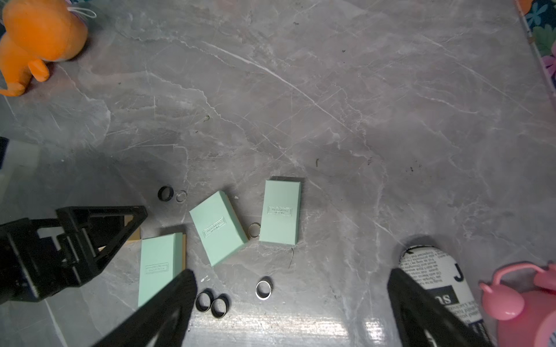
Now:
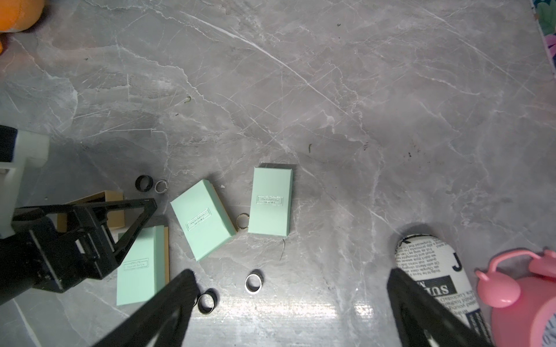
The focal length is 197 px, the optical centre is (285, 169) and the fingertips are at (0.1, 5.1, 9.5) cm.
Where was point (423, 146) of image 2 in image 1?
[424, 161]
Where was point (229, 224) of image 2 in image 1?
[242, 232]
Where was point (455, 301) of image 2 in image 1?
[457, 310]
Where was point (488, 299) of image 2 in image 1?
[492, 311]
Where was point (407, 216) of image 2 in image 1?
[410, 228]
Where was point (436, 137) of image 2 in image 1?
[436, 153]
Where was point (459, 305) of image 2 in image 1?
[461, 315]
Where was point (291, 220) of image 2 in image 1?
[300, 229]
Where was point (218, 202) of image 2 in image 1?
[232, 212]
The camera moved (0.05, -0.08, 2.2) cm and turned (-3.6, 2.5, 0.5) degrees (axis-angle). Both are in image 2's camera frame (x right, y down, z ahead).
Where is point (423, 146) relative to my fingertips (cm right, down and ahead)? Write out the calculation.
In image 1: (424, 161)
Lens distortion: small
Without the rotation = (424, 161) rotated by (3.6, -2.5, -0.5) degrees = (412, 148)
Shift in x = 412 - 423 = -11 px
Pixels from centre = 412 - 285 = 127 px
Depth = (focal length * move right - pixels from centre * move ahead) / shift = (197 * 0.05 - 127 * 2.2) / (-11) = (9.85 - 279.4) / (-11) = -269.55 / (-11) = 24.5 cm
Right of the camera ~ 17.1 cm
Down from the camera ~ -2.7 cm
Offset = (right, down, depth) - fingertips = (17.1, -2.7, 24.5) - (0.1, 5.1, 9.5) = (17.0, -7.8, 15.0) cm
Between the fingers? no
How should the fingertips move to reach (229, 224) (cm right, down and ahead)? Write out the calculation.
In image 1: (242, 232)
Lens distortion: small
Without the rotation = (242, 232) rotated by (3.6, -2.5, -0.5) degrees = (234, 220)
Shift in x = 234 - 229 = 5 px, too small to triangulate
Estimated depth ~ 25.2 cm
Right of the camera ~ -7.3 cm
Down from the camera ~ 6.6 cm
Offset = (right, down, depth) - fingertips = (-7.3, 6.6, 25.2) - (0.1, 5.1, 9.5) = (-7.4, 1.5, 15.7) cm
Between the fingers? no
